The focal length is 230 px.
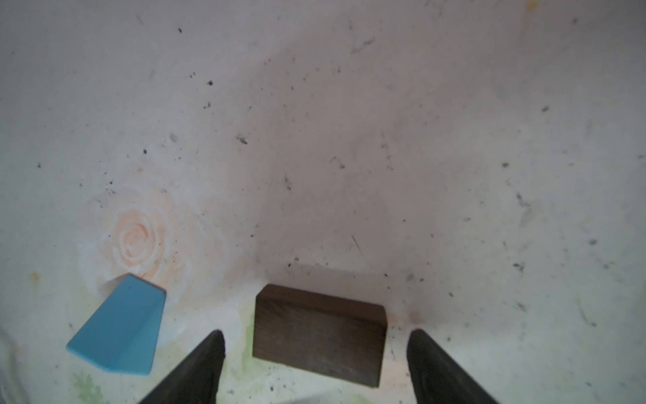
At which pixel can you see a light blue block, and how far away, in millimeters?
(121, 329), 119 millimeters

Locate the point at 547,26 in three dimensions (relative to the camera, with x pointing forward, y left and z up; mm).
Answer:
(85, -86, 66)

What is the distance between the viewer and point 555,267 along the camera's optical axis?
0.304 ft

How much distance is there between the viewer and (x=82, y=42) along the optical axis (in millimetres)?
124

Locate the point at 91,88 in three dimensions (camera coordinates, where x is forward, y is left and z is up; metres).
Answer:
(0.126, 0.125, 0.066)

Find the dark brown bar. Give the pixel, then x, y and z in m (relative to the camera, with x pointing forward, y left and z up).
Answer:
[320,325], at (0.101, -0.002, -0.047)

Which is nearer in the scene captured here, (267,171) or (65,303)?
(267,171)

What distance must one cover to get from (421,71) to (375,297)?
0.313ft

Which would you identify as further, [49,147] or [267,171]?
[49,147]

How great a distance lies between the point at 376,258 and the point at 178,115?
12.1cm

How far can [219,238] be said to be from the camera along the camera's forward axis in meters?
0.121

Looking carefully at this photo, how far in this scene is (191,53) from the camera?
11.3 cm

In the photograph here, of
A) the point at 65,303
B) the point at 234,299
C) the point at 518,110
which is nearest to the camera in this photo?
the point at 518,110

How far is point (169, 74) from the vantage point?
11.6cm

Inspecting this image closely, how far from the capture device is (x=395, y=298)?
10.7 cm

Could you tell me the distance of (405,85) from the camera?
0.096 metres

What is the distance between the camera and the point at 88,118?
129 millimetres

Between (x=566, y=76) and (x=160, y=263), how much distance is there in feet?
0.665

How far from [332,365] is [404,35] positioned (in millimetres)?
137
